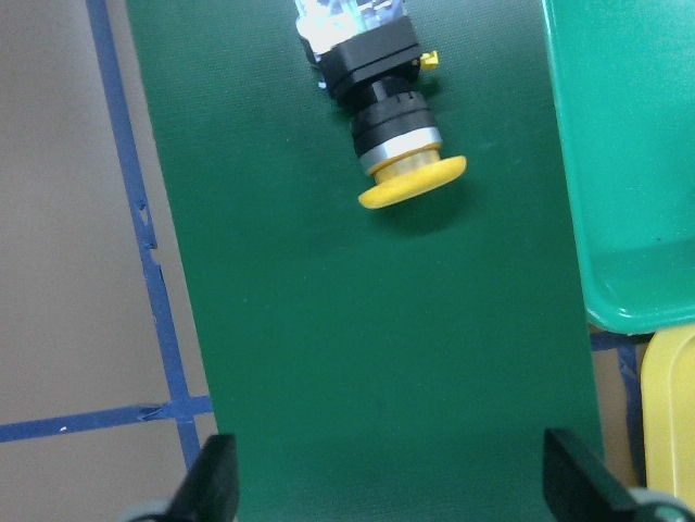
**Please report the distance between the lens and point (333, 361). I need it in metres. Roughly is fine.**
0.20 m

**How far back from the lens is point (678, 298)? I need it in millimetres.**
232 mm

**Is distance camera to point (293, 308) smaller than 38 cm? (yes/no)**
yes

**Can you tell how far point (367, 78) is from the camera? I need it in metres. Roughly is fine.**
0.17 m

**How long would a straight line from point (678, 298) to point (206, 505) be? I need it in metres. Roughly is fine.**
0.22 m

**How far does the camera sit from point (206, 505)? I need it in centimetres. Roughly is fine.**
12 cm

